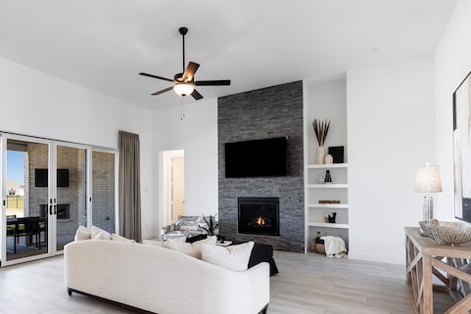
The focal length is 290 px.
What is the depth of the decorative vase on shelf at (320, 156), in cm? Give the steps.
Edge pixels: (321, 146), (320, 164)
Actual span ≈ 36.3 cm
Apparent span = √((321 - 320)² + (164 - 146)²) = 18 px
Distance from the camera = focal length · actual span / apparent span = 290 · 36.3 / 18 = 584.8 cm
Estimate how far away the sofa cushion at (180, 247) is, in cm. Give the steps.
Edge pixels: (163, 242), (196, 254)
Actual span ≈ 32.3 cm
Apparent span = √((196 - 163)² + (254 - 242)²) = 35 px
Distance from the camera = focal length · actual span / apparent span = 290 · 32.3 / 35 = 267.6 cm
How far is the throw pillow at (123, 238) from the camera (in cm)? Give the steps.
Edge pixels: (111, 238), (137, 242)
Actual span ≈ 28.7 cm
Apparent span = √((137 - 111)² + (242 - 238)²) = 26 px
Distance from the camera = focal length · actual span / apparent span = 290 · 28.7 / 26 = 320.1 cm
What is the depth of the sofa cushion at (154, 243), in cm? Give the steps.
Edge pixels: (142, 240), (163, 244)
Actual span ≈ 21.8 cm
Apparent span = √((163 - 142)² + (244 - 240)²) = 21 px
Distance from the camera = focal length · actual span / apparent span = 290 · 21.8 / 21 = 301.0 cm
